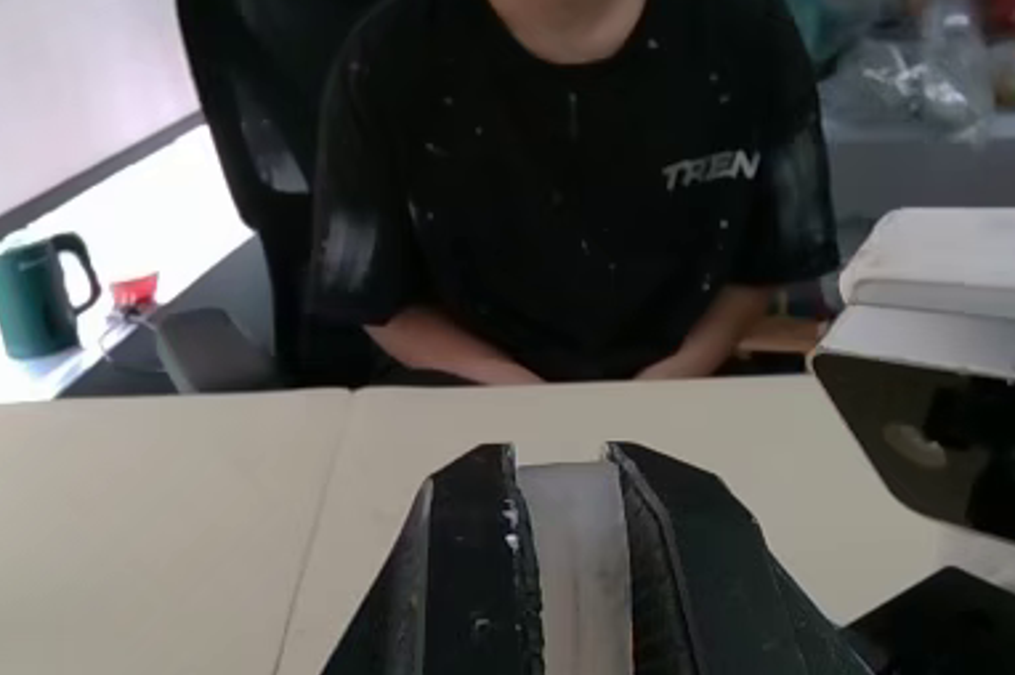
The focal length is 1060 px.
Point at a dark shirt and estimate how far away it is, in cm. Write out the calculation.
Location: (569, 211)
Endpoints: (317, 196), (819, 124)
Size in pixels = √((819 - 317)² + (196 - 124)²) = 507 px
Physical size ≈ 45.5 cm
Distance = focal length · physical size / size in pixels = 1060 · 45.5 / 507 = 95.1 cm
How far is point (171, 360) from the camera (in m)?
1.01
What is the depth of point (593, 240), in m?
0.94
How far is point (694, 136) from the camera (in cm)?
90.0
